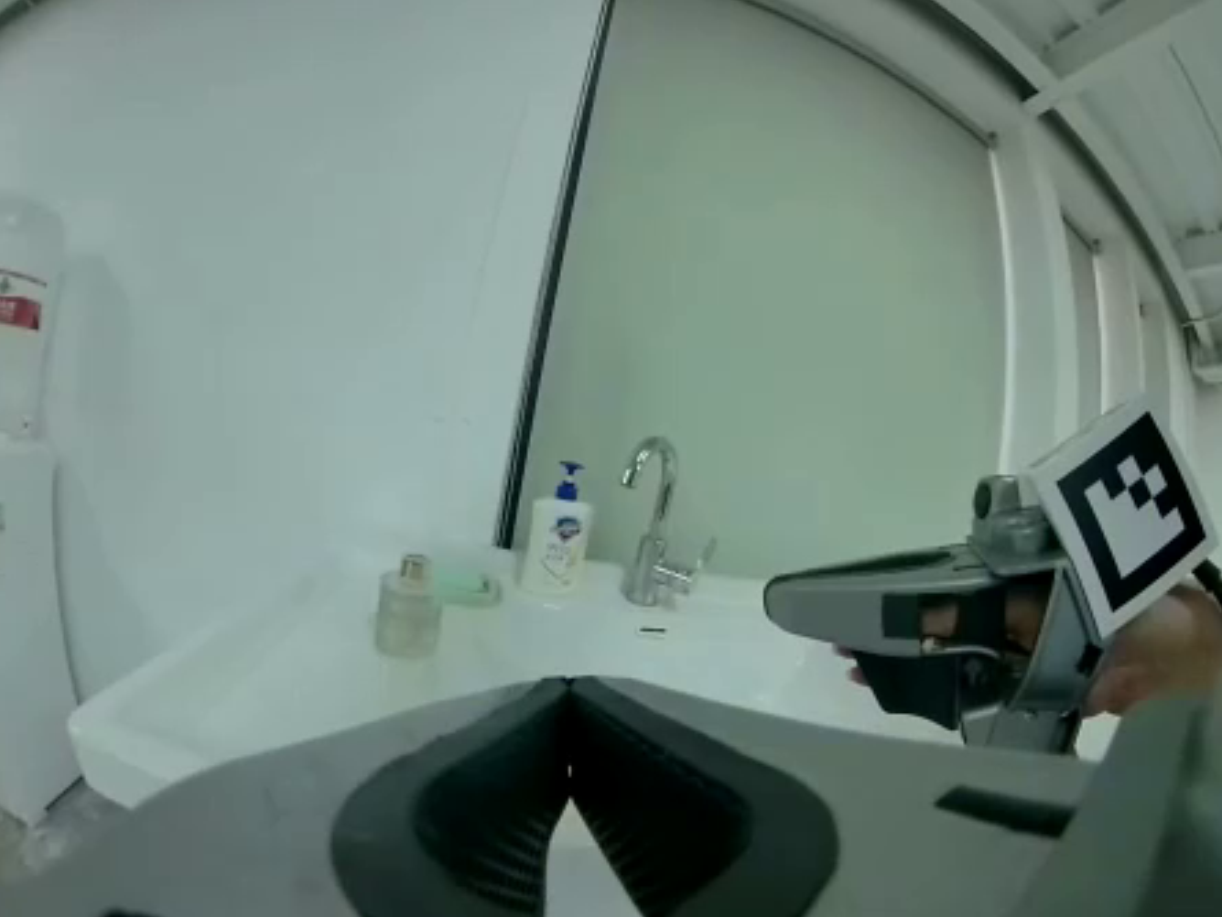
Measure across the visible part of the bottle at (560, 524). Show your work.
Actual size ≈ 19.8 cm
Edges: (546, 592), (573, 463)
Apparent size = √((573 - 546)² + (592 - 463)²) = 132 px
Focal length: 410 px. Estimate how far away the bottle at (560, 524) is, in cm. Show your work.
Depth = focal length · actual size / apparent size = 410 · 19.8 / 132 = 61.5 cm
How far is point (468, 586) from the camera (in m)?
0.58
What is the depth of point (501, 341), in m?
0.65
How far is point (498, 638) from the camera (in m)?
0.50
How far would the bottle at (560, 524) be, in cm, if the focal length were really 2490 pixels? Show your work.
Depth = focal length · actual size / apparent size = 2490 · 19.8 / 132 = 373.5 cm
